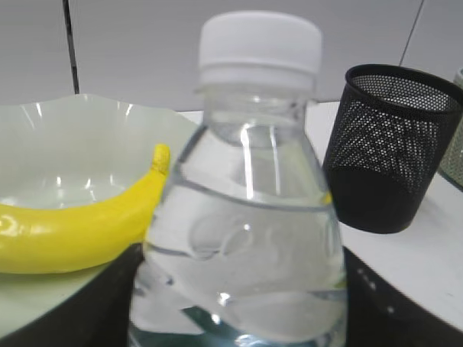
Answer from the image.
How far in front of the end effector tip, along its axis, is the yellow banana in cm? Digits only.

6.8

Find the left/right offset of the yellow banana relative to the tips of the gripper. I need it in cm. Digits only. Count right as positive.

-10.7

